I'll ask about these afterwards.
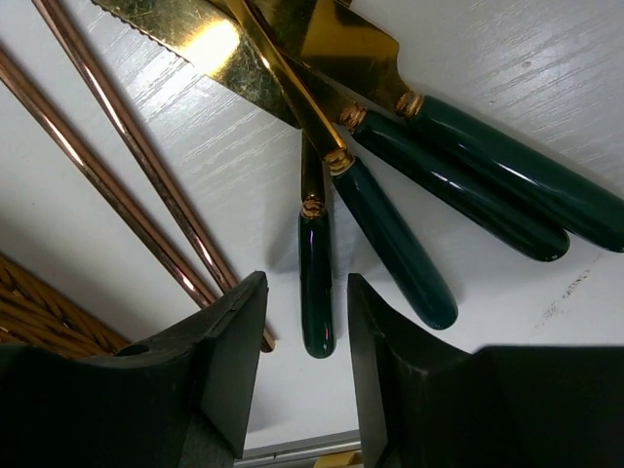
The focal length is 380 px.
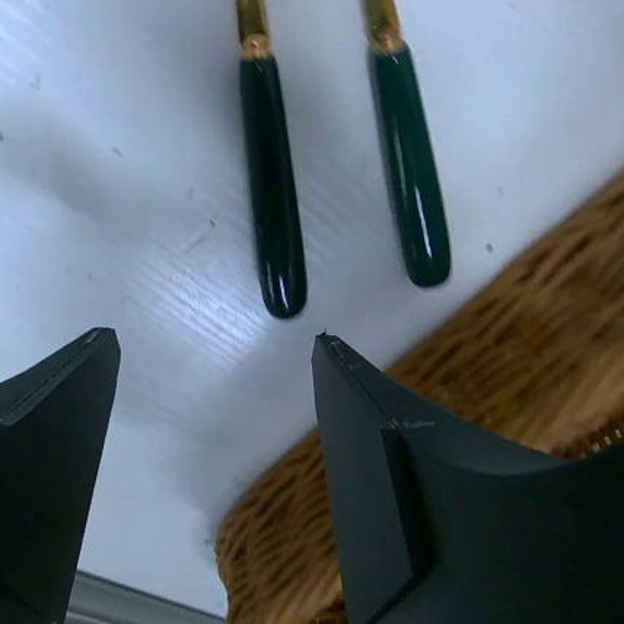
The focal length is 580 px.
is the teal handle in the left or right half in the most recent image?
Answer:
Right.
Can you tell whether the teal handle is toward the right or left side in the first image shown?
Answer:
Right.
